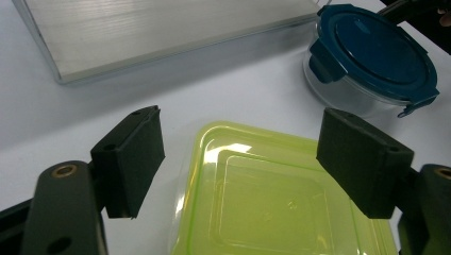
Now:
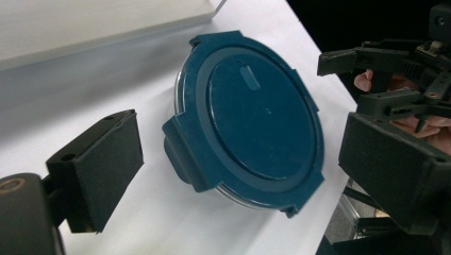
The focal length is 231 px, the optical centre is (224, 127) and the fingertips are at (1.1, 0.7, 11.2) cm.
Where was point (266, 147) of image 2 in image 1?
[387, 64]
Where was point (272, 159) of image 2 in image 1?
[395, 71]
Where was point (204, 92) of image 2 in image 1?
[334, 33]
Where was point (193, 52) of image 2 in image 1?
[322, 14]
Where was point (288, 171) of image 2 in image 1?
[410, 78]
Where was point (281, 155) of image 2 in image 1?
[400, 69]
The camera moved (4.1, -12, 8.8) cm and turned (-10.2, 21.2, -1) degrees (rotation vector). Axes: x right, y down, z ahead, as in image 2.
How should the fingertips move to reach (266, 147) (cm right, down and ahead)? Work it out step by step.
Match in image 1: (387, 64)
Lens distortion: small
Corrected for the turn = (387, 64) rotated by (10.2, -21.2, 1) degrees = (288, 33)
Disparity in y = 33 - 147 = -114 px
Pixels from centre = 33 - 127 = -94 px
Depth = (focal length · move down - pixels from centre · move ahead) / disparity = (231 · (-12) - (-94) · 8.8) / (-114) = (-2772 - (-827.2)) / (-114) = -1944.8 / (-114) = 17.1 cm
Right of the camera = (x - centre x) · depth / focal length = (266 - 224) · 17.1 / 231 = 3.1 cm
Down from the camera = (y - centre y) · depth / focal length = (147 - 127) · 17.1 / 231 = 1.5 cm
Offset = (right, down, depth) - fingertips = (3.1, 1.5, 17.1) - (1.1, 0.7, 11.2) = (2.0, 0.8, 5.9) cm
If I closed now, would that point be between the fingertips? no
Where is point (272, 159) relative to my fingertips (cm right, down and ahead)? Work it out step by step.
Match in image 1: (395, 71)
Lens distortion: small
Corrected for the turn = (395, 71) rotated by (10.2, -21.2, 1) degrees = (294, 41)
Disparity in y = 41 - 159 = -118 px
Pixels from centre = 41 - 127 = -86 px
Depth = (focal length · move down - pixels from centre · move ahead) / disparity = (231 · (-12) - (-86) · 8.8) / (-118) = (-2772 - (-756.8)) / (-118) = -2015.2 / (-118) = 17.1 cm
Right of the camera = (x - centre x) · depth / focal length = (272 - 224) · 17.1 / 231 = 3.6 cm
Down from the camera = (y - centre y) · depth / focal length = (159 - 127) · 17.1 / 231 = 2.4 cm
Offset = (right, down, depth) - fingertips = (3.6, 2.4, 17.1) - (1.1, 0.7, 11.2) = (2.5, 1.7, 5.9) cm
If I closed now, would that point be between the fingertips? no
